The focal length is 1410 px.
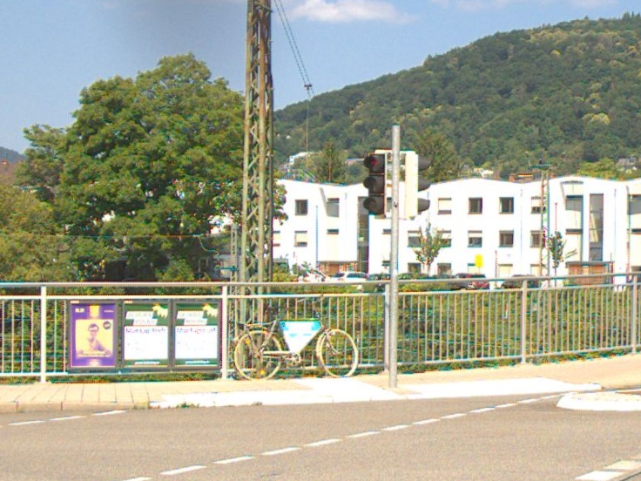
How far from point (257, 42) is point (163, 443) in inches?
687

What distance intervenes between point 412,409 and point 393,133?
4.34m

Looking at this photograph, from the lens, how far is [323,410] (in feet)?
52.8

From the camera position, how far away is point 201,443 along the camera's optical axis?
42.7 feet

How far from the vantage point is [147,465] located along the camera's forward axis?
1133 cm

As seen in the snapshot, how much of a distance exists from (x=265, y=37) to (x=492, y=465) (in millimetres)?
19248

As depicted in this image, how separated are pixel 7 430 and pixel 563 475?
6.41m

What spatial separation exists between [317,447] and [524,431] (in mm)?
2216

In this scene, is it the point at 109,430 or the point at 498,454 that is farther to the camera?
the point at 109,430

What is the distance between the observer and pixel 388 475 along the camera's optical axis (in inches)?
414

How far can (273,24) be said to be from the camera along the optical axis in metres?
29.5

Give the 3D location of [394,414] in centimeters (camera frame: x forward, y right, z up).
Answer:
(1552, 82, -184)

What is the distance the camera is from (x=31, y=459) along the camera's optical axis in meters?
11.9

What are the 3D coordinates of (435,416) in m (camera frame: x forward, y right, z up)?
(15.26, 1.26, -1.83)

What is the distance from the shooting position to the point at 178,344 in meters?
19.7

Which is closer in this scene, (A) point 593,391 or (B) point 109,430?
(B) point 109,430

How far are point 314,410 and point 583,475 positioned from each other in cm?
626

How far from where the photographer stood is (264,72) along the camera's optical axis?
29124mm

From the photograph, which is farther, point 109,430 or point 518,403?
point 518,403

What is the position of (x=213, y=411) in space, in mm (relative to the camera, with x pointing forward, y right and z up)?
(16359, -1223, -1887)

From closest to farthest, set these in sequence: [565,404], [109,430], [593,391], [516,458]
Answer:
[516,458], [109,430], [565,404], [593,391]

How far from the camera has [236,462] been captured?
11.7 m

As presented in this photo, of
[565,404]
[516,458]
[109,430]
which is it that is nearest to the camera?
[516,458]
